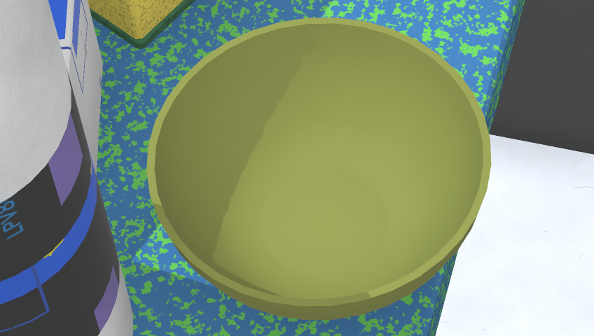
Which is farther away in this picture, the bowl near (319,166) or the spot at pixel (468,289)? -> spot at pixel (468,289)
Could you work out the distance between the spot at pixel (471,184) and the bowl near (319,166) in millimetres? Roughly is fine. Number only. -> 75
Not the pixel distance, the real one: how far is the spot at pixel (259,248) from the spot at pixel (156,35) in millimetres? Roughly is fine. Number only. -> 119
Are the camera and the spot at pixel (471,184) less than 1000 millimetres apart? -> yep
